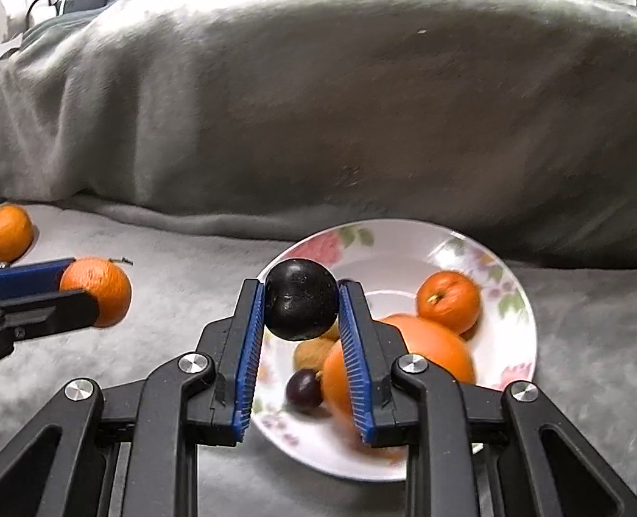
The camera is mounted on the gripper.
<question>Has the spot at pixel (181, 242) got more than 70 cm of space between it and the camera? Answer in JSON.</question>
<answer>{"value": false}</answer>
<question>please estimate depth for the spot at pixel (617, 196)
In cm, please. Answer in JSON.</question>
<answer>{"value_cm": 20.0}</answer>
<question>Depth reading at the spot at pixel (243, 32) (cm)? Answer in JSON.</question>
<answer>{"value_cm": 19.7}</answer>
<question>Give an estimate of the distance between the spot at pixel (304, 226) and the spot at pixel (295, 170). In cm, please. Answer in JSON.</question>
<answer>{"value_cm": 5.5}</answer>
